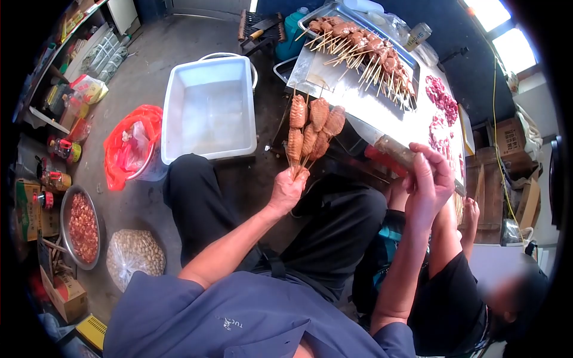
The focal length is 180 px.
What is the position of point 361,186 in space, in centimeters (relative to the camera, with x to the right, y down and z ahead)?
(19.7, 0.6, 44.9)

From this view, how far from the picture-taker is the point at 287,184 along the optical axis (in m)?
0.390

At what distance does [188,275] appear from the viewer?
0.263 meters

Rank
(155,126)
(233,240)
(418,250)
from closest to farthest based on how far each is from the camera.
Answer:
(418,250)
(233,240)
(155,126)

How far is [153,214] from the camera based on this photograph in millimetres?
674

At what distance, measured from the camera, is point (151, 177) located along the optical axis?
0.609 metres

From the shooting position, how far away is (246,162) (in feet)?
2.644

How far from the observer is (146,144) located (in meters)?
0.492

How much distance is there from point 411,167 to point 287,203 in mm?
249

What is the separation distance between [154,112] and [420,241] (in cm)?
85.9

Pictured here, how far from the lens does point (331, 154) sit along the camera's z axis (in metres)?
0.897

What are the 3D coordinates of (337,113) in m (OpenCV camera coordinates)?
(0.114, -0.153, 0.370)

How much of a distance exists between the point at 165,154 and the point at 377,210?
1.870 ft

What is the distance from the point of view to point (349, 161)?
0.880 meters

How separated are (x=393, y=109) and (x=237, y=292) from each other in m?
0.558

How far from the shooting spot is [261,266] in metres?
0.405

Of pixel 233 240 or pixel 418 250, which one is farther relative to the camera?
pixel 233 240

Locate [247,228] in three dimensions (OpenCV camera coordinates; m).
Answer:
(-0.075, 0.089, 0.354)

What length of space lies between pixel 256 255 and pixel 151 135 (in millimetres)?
530

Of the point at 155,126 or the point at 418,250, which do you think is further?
the point at 155,126

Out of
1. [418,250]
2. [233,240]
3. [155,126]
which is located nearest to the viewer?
[418,250]

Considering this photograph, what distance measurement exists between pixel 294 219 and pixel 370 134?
0.599m
